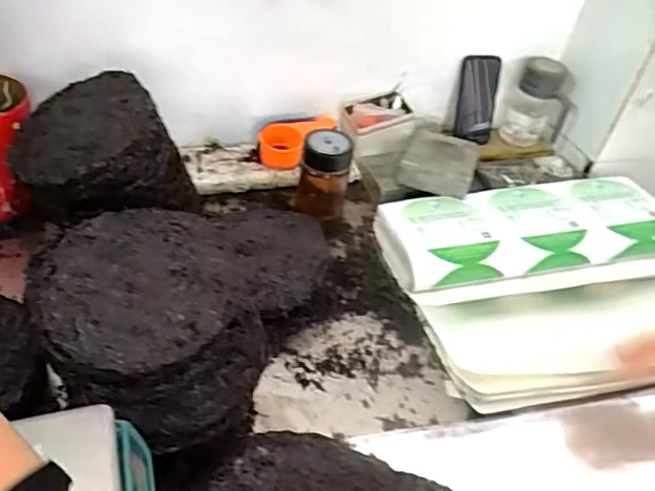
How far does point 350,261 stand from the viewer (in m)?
0.941

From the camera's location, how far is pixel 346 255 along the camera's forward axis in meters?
0.951

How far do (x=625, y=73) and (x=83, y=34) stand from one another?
3.888 feet

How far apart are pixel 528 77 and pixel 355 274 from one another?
55.9cm

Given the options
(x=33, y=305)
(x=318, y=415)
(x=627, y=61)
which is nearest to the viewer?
(x=33, y=305)

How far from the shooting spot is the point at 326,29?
3.191ft

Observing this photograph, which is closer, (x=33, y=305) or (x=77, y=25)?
(x=33, y=305)

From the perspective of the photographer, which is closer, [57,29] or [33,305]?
[33,305]

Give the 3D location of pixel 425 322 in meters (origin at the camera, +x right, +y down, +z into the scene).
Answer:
(0.142, 0.112, 0.863)

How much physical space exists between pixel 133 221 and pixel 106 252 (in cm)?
4.4

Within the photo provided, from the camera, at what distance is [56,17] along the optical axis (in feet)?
3.711

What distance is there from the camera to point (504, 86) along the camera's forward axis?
3.953 ft

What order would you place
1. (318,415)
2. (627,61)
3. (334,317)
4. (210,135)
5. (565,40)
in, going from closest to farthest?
1. (318,415)
2. (334,317)
3. (210,135)
4. (565,40)
5. (627,61)

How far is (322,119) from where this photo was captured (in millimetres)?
1042

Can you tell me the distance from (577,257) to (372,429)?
465mm

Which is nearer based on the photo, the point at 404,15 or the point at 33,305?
the point at 33,305

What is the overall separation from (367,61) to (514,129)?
0.406 m

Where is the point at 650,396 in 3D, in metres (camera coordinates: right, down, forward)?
(0.430, 0.201, 0.811)

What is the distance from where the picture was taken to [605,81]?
4.564 ft

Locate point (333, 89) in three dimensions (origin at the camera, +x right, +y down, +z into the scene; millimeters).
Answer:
(10, -283, 1066)

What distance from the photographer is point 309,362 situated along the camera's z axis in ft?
2.581

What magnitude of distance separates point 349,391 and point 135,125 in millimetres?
430

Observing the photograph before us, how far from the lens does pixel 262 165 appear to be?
3.376 feet
